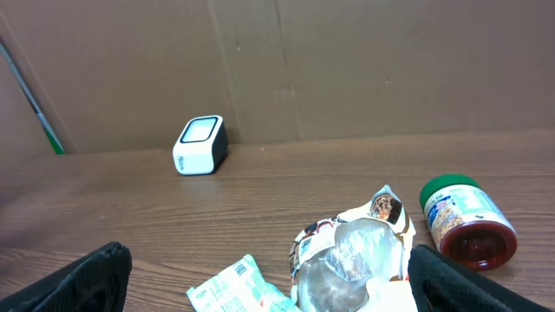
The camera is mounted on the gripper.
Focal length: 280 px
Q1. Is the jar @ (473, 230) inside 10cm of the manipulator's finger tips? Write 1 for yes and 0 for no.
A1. 0

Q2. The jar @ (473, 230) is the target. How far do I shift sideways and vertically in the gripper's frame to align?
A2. right: 17.9cm, down: 9.7cm

